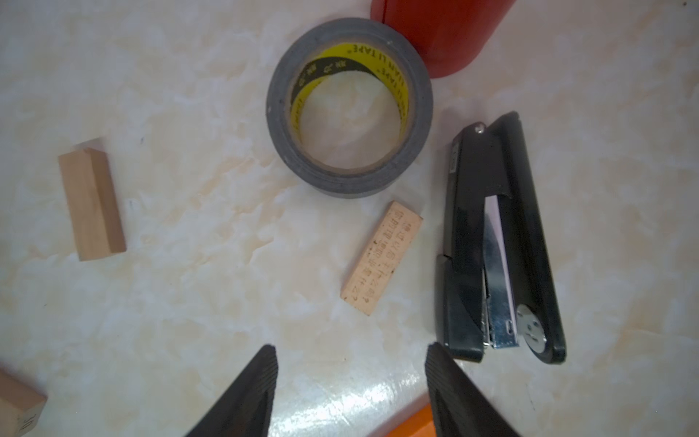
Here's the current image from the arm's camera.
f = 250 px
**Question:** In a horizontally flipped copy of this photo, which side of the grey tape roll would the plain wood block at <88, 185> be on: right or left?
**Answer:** right

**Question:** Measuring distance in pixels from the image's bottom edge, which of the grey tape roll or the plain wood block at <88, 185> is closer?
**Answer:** the plain wood block

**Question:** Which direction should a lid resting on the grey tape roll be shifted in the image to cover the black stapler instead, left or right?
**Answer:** right

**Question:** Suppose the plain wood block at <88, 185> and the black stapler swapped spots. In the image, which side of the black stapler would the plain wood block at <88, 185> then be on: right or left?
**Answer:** right

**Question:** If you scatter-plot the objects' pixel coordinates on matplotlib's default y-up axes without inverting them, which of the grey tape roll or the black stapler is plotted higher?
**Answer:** the black stapler

